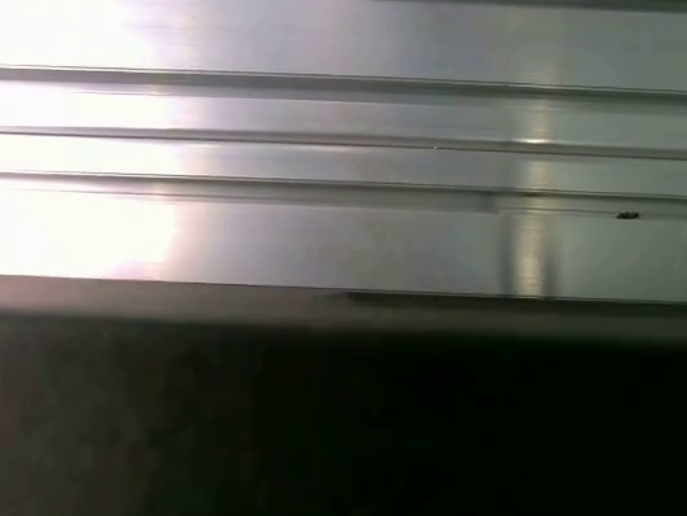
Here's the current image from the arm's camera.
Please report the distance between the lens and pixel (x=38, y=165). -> About 7.8 inches
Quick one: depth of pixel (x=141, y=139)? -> About 7.8 inches
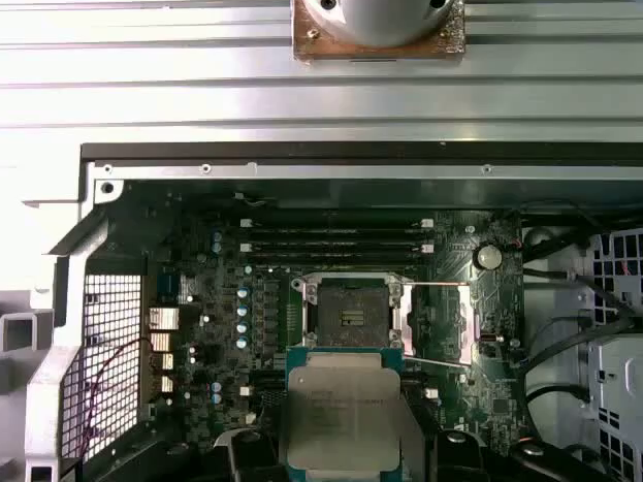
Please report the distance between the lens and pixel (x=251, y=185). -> About 10.9 inches
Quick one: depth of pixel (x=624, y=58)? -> About 14.9 inches
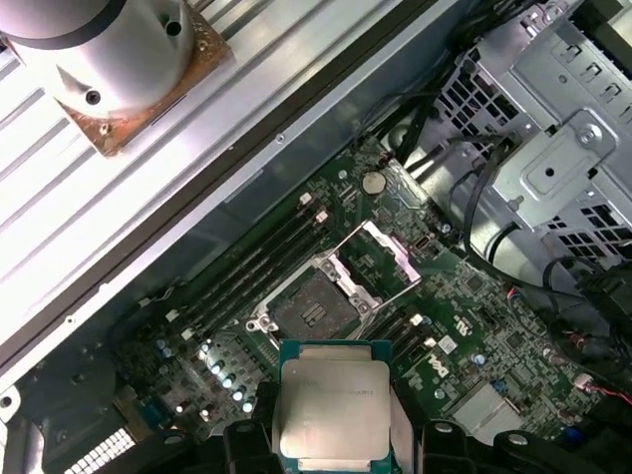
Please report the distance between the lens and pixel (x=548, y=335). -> About 12.9 inches
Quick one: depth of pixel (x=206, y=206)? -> About 7.7 inches
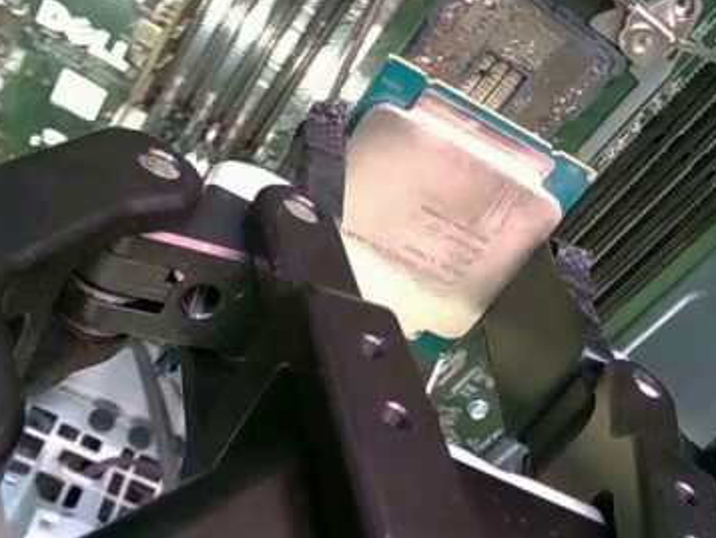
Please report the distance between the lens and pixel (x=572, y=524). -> About 3.5 inches
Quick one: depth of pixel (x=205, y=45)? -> About 8.5 inches
